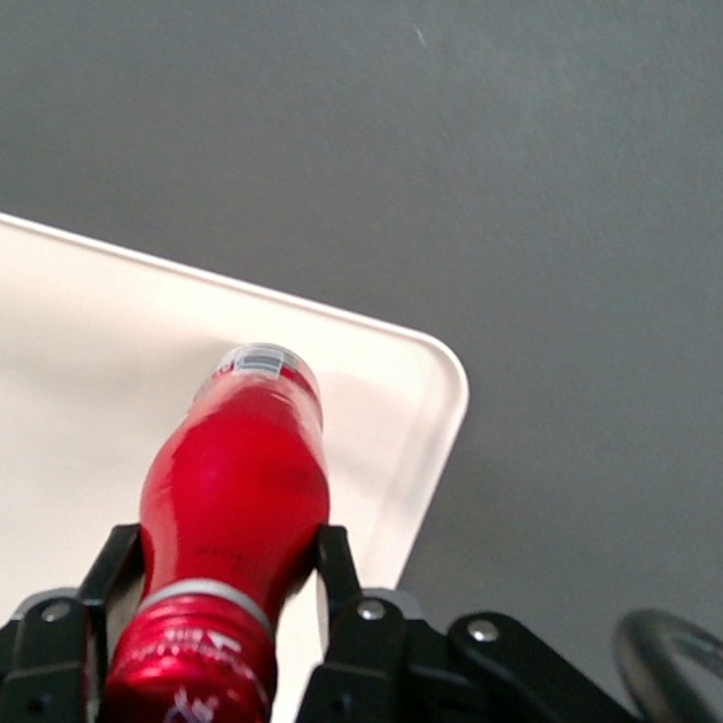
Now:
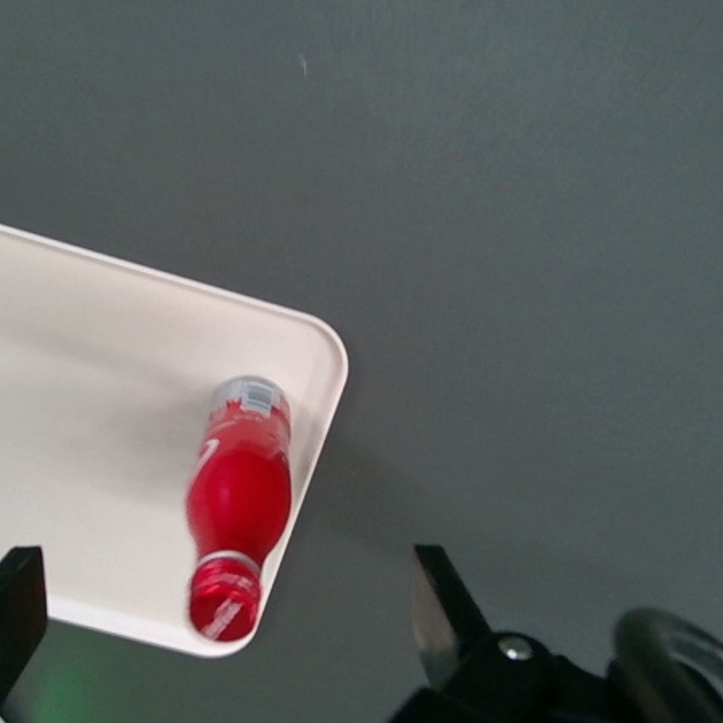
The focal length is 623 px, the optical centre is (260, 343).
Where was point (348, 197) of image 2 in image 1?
[468, 191]
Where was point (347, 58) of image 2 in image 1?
[470, 27]
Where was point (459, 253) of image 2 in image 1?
[599, 257]
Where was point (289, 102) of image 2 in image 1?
[400, 80]
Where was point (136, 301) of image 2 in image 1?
[215, 318]
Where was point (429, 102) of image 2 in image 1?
[567, 77]
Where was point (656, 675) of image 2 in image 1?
on the gripper
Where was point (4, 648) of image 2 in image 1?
on the gripper
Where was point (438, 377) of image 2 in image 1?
[570, 404]
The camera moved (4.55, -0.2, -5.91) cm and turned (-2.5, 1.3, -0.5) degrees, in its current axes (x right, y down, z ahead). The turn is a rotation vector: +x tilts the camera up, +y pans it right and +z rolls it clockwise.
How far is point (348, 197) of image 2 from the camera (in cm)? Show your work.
In image 1: (468, 191)
Lens distortion: small
Without the rotation = (468, 191) rotated by (2.5, -1.3, 0.5) degrees = (456, 165)
Shift in x = 456 − 348 = 108 px
Pixels from centre = 456 − 260 = 196 px
Depth = (focal length × move right − pixels from centre × move ahead) ÷ shift = (623 × 4.55 − 196 × (-5.91)) ÷ 108 = (2834.65 − (-1158.36)) ÷ 108 = 3993.01 ÷ 108 = 37.0 cm
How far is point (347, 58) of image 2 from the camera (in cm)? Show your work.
In image 1: (470, 27)
Lens distortion: small
Without the rotation = (470, 27) rotated by (2.5, -1.3, 0.5) degrees = (462, -4)
Shift in x = 462 − 347 = 115 px
Pixels from centre = 462 − 260 = 202 px
Depth = (focal length × move right − pixels from centre × move ahead) ÷ shift = (623 × 4.55 − 202 × (-5.91)) ÷ 115 = (2834.65 − (-1193.82)) ÷ 115 = 4028.47 ÷ 115 = 35.0 cm
